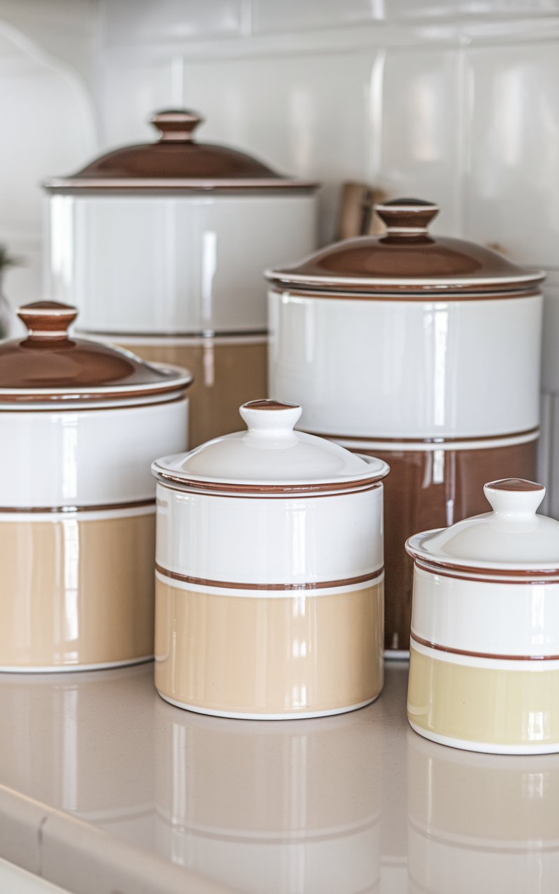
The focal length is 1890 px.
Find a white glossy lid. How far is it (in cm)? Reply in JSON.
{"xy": [270, 458], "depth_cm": 94.5}
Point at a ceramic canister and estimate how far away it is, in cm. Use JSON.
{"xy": [414, 371], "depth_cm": 101.1}
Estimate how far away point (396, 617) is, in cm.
103.3
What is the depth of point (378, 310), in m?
1.007
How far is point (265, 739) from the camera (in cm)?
93.1
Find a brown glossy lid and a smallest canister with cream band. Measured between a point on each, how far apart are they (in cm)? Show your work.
Brown glossy lid: at (405, 260), depth ≈ 101.9 cm
Smallest canister with cream band: at (270, 572), depth ≈ 93.5 cm
Difference across the image ≈ 17.8 cm
Depth difference = 101.9 - 93.5 = 8.4 cm
Distance = √(difference across the image² + depth difference²) = √(17.8² + 8.4²) = 19.7 cm
